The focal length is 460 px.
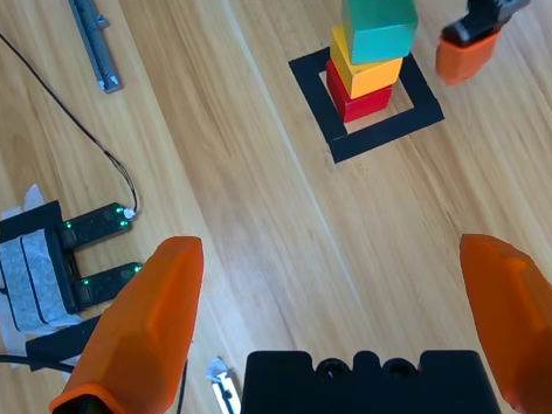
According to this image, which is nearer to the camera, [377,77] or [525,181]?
[377,77]

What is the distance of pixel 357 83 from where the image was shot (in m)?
0.332

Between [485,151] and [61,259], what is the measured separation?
0.358 metres

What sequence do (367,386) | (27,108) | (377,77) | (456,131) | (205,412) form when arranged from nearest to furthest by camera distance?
(367,386) → (377,77) → (205,412) → (456,131) → (27,108)

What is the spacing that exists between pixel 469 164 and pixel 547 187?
0.068 meters

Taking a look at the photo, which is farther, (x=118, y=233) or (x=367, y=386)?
(x=118, y=233)

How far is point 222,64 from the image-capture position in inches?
16.35

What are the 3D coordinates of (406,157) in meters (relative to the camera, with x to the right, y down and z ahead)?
(0.111, -0.042, 0.383)

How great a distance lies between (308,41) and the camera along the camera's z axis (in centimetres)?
41.2

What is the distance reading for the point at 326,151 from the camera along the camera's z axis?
390 millimetres

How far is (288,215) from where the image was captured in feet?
1.255

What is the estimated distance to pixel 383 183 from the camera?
380 millimetres

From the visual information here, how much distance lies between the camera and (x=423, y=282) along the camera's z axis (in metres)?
0.361

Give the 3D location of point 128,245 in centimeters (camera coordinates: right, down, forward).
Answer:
(-12.2, 3.2, 39.0)

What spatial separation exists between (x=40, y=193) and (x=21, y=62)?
124mm

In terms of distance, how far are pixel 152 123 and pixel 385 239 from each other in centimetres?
22.3

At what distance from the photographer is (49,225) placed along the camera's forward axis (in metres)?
0.395

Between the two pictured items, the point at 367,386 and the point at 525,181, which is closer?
the point at 367,386

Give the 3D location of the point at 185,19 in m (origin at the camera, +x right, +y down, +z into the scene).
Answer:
(-0.081, -0.169, 0.428)

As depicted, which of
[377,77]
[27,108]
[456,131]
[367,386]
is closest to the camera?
[367,386]

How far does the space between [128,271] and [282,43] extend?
23.6cm

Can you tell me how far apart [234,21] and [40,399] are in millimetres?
357

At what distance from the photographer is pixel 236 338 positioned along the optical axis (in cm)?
36.6
